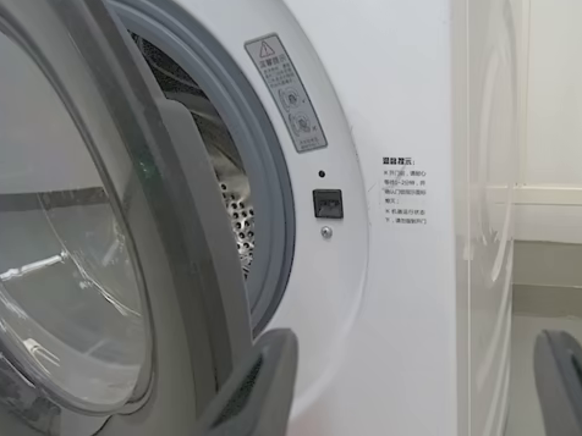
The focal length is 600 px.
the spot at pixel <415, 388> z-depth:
45.1cm.
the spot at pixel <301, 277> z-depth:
48.4cm.
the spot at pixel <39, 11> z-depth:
30.1cm.
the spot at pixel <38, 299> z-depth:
59.9cm.
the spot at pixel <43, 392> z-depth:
56.3cm.
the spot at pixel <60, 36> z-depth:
29.3cm.
